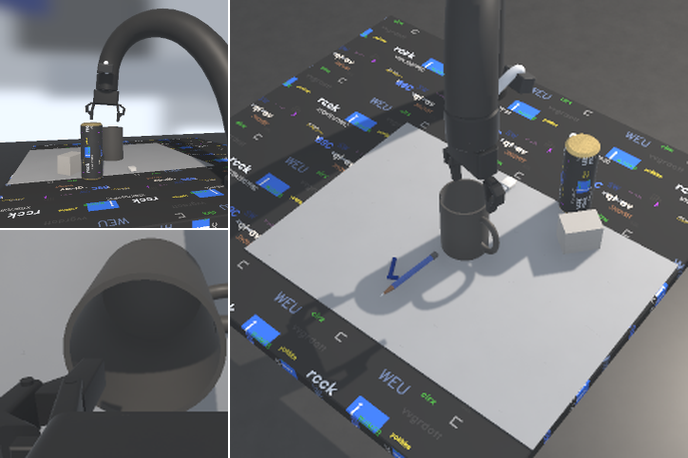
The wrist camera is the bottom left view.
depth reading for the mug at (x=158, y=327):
28 centimeters
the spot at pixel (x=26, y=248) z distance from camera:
28 centimeters
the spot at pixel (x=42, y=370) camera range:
31 centimeters
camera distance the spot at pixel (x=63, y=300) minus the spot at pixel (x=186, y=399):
9 centimeters
